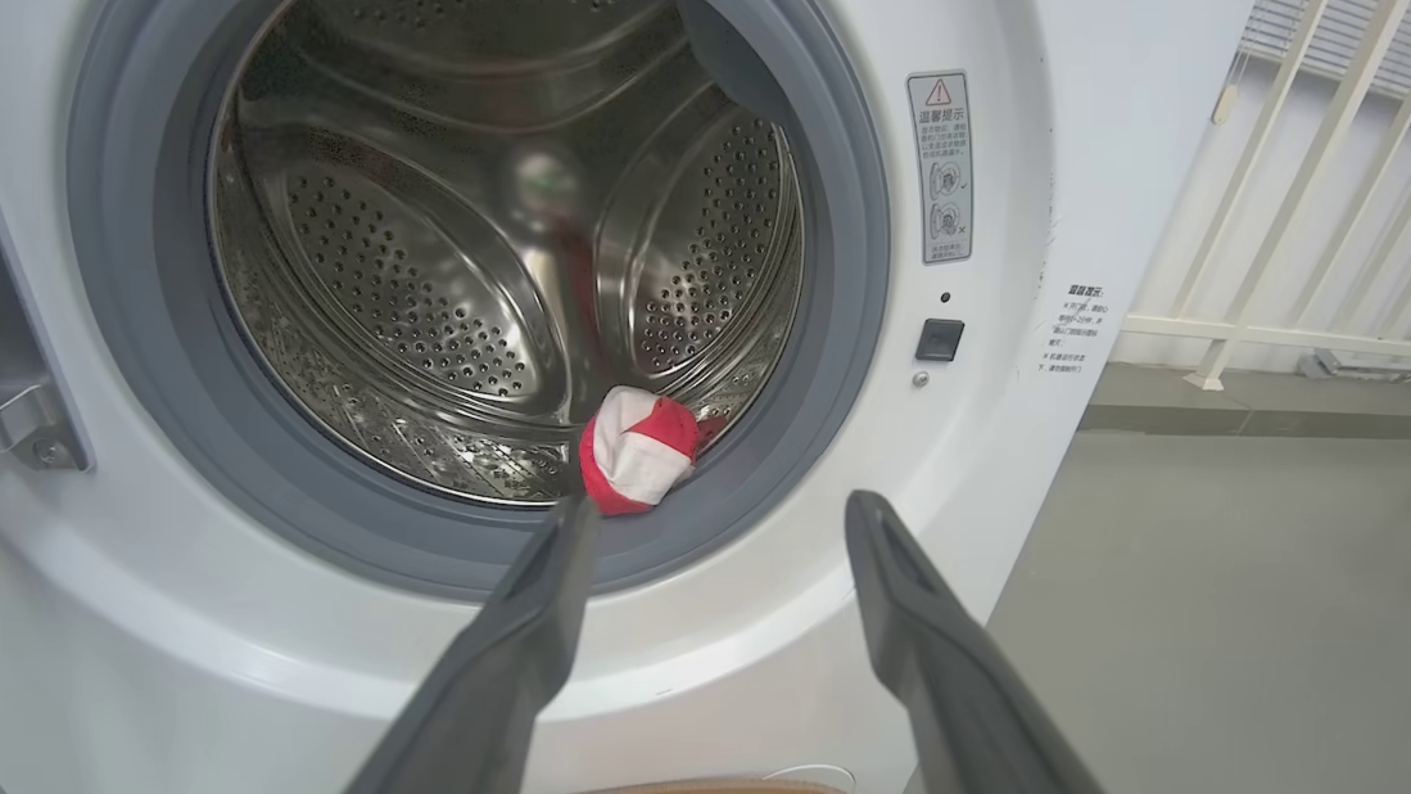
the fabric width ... 7.1 centimetres
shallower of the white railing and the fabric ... the fabric
